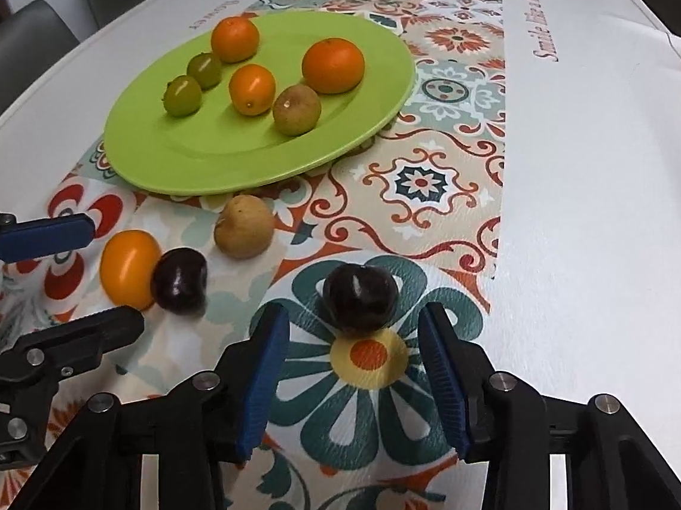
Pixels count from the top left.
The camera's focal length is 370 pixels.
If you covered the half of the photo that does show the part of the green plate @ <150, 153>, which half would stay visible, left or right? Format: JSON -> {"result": "right"}
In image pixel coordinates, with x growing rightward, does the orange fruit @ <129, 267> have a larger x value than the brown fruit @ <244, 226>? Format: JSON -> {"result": "no"}
